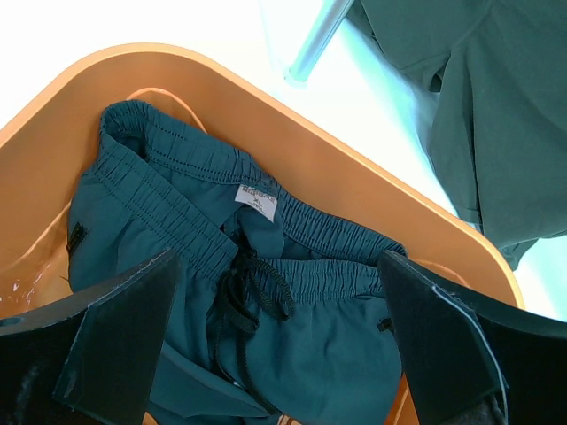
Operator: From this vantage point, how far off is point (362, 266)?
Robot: 32.1 centimetres
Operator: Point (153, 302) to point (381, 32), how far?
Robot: 46.7 centimetres
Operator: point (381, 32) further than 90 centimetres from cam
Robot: no
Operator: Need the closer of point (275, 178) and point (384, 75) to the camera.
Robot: point (275, 178)
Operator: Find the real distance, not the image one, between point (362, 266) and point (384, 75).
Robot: 32.7 centimetres
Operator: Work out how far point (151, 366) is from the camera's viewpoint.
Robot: 11.9 centimetres
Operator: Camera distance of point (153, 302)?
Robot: 12.0 centimetres
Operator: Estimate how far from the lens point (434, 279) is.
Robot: 10.8 centimetres
